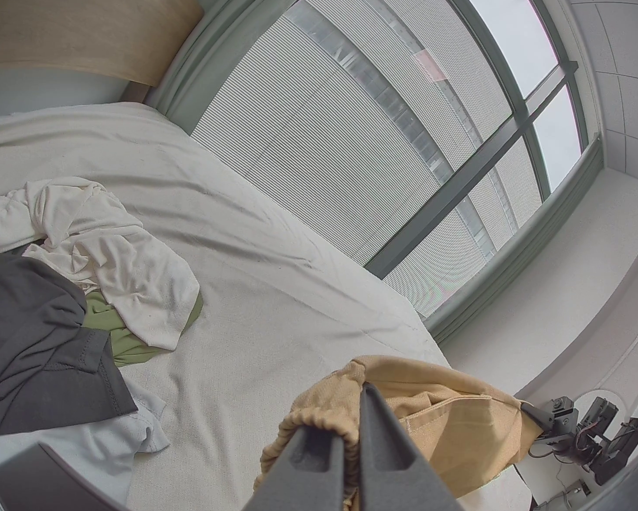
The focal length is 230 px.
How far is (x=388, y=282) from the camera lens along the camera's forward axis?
1.519 metres

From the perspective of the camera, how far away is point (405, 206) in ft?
4.525

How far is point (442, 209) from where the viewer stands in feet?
4.243

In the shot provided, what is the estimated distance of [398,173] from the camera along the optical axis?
126.0cm

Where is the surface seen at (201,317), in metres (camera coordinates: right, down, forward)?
(-0.182, 0.092, 0.323)

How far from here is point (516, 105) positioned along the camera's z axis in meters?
1.058

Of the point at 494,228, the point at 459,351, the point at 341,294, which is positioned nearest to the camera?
the point at 341,294

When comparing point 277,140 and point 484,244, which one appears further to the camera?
point 484,244

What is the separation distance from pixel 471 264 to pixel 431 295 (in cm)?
42.4

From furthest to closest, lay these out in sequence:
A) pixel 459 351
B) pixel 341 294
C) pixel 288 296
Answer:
1. pixel 459 351
2. pixel 341 294
3. pixel 288 296

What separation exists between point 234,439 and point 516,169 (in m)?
2.070

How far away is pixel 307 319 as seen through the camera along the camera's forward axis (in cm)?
51.1

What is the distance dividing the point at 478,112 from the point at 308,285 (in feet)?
5.075

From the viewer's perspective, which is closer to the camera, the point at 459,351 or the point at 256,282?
the point at 256,282

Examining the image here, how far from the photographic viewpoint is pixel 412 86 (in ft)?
3.320

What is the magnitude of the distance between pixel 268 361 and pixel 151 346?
0.180m

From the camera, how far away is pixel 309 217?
130.0 centimetres

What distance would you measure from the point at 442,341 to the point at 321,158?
5.805ft

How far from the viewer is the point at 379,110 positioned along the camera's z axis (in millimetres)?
1067

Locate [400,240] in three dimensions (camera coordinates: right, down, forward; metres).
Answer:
(0.539, -0.103, 1.440)

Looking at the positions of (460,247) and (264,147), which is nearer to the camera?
(264,147)

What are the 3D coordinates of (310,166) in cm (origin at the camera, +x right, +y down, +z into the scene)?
(-5.3, -47.0, 116.3)

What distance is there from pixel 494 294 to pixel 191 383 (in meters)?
2.185
